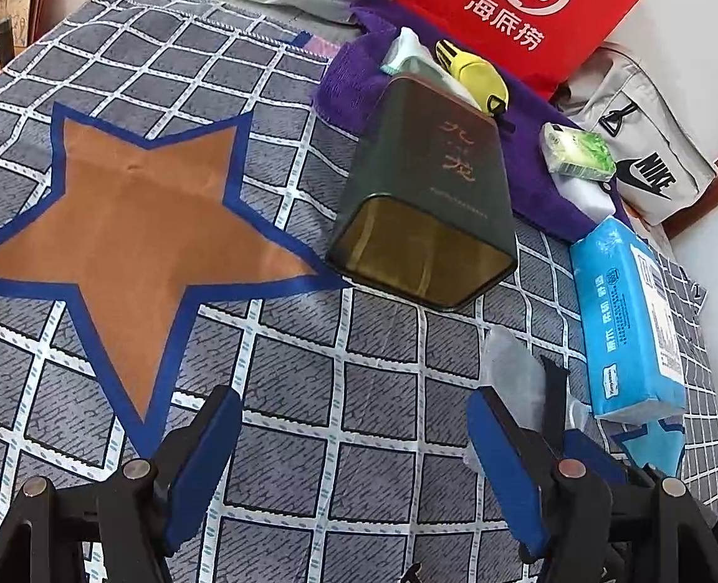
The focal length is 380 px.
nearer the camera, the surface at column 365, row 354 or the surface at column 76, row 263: the surface at column 76, row 263
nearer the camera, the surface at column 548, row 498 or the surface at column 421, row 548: the surface at column 548, row 498
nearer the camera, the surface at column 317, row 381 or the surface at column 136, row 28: the surface at column 317, row 381
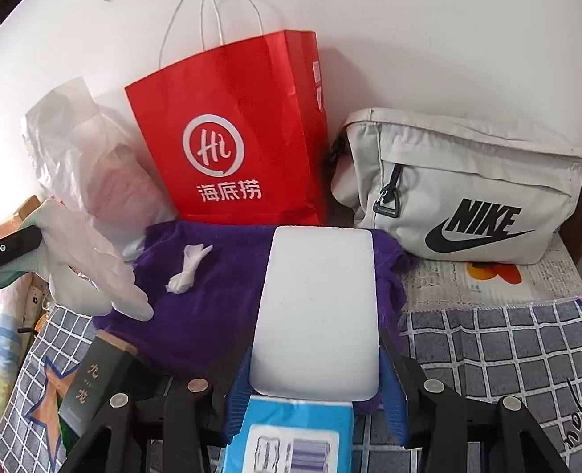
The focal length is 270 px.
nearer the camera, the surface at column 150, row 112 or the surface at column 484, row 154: the surface at column 484, row 154
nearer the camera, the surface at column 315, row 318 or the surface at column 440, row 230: the surface at column 315, row 318
